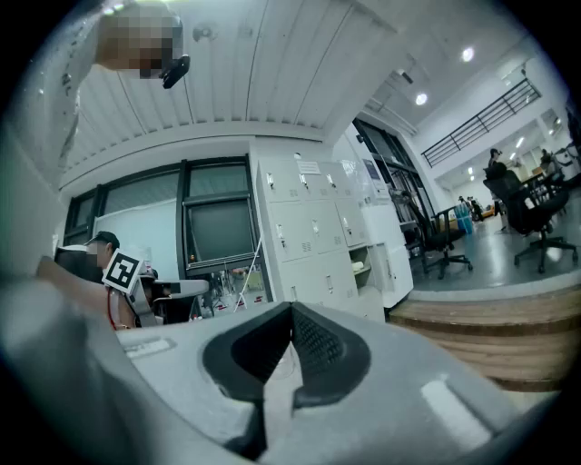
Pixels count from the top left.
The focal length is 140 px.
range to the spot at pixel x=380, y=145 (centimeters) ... 357
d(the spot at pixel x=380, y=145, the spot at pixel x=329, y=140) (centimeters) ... 303
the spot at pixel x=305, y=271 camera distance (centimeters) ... 98
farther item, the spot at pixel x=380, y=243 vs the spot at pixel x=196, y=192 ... spot at pixel x=196, y=192
